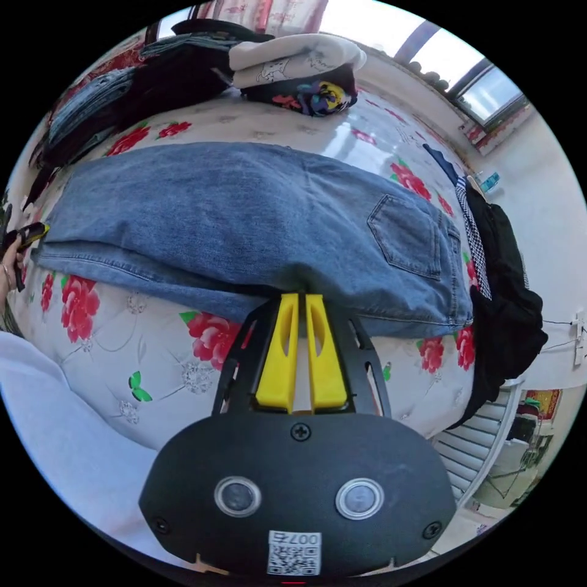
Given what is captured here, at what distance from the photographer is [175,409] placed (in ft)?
0.464

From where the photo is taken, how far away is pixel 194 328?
167 millimetres

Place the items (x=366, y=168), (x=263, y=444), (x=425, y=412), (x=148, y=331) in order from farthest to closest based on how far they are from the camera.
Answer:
1. (x=366, y=168)
2. (x=425, y=412)
3. (x=148, y=331)
4. (x=263, y=444)

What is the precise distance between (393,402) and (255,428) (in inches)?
9.62

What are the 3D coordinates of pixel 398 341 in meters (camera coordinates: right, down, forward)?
(0.153, 0.062, 0.218)

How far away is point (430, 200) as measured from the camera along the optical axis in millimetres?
325

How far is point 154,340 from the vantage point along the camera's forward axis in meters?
0.153

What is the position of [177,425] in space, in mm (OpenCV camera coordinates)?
(-135, 147, 137)

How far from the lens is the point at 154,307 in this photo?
0.159 meters

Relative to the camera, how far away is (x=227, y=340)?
0.566ft

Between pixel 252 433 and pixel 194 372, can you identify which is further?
pixel 194 372

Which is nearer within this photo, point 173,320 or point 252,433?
point 252,433

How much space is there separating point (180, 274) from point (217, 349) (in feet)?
0.294

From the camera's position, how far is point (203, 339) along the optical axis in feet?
0.546

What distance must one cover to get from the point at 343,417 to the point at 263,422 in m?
0.026

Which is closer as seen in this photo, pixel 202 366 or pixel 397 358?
pixel 202 366

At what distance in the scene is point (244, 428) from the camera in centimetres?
4.5

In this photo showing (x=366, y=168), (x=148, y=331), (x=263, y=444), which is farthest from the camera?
(x=366, y=168)

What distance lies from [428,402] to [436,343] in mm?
107

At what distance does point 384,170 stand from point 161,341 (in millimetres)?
520

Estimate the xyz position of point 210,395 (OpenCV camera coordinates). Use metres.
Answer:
(-0.090, 0.105, 0.155)

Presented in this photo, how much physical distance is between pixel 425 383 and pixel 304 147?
48.3cm

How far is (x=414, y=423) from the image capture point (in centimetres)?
19.8
